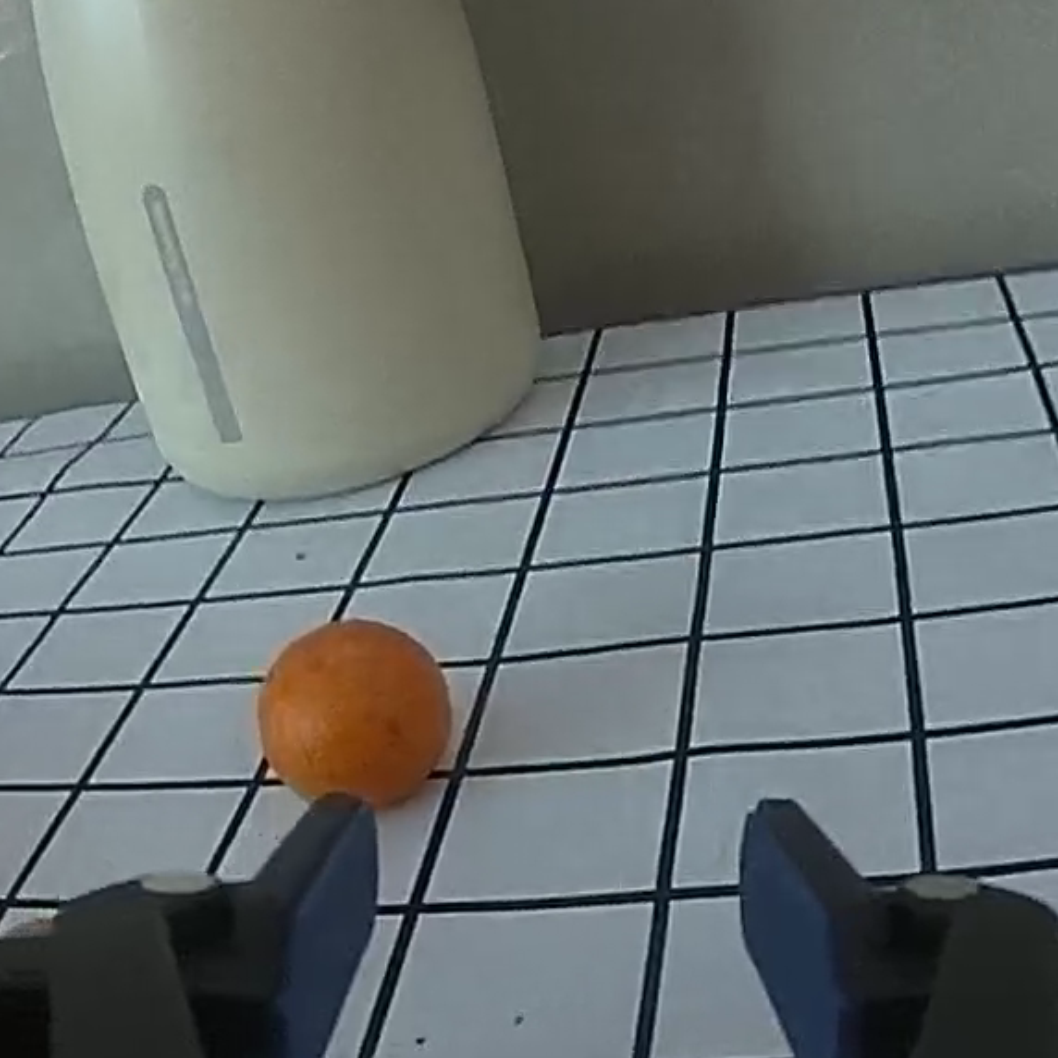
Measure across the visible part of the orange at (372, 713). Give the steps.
Actual size ≈ 3.8 cm
Edge pixels: (260, 696), (448, 725)
Size in pixels = √((448 − 260)² + (725 − 696)²) = 190 px
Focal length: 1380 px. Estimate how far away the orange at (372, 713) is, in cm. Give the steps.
Depth = focal length × actual size / size in pixels = 1380 × 3.8 / 190 = 27.6 cm
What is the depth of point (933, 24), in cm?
44.7
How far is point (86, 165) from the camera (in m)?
0.38
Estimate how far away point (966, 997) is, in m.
0.08
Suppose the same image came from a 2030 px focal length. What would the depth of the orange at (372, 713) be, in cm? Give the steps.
Depth = focal length × actual size / size in pixels = 2030 × 3.8 / 190 = 40.6 cm
